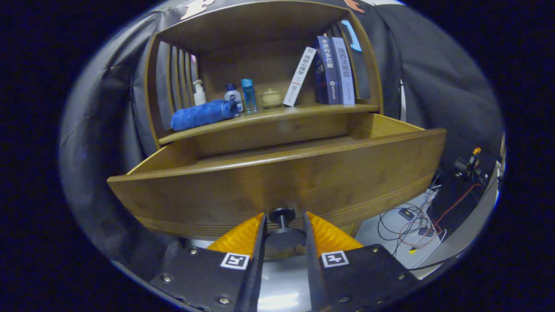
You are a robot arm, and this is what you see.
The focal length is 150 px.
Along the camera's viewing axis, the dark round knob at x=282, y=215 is 5.4 inches out.
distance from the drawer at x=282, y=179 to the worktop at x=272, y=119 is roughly 7.6 inches
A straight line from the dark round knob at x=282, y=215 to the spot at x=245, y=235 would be 1.9 inches long.
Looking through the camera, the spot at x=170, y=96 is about 13.2 inches away.
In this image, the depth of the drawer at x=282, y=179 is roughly 5.1 inches.
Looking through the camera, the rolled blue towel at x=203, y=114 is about 12.8 inches away.
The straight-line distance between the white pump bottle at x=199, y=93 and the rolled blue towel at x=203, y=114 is 9.1 inches.
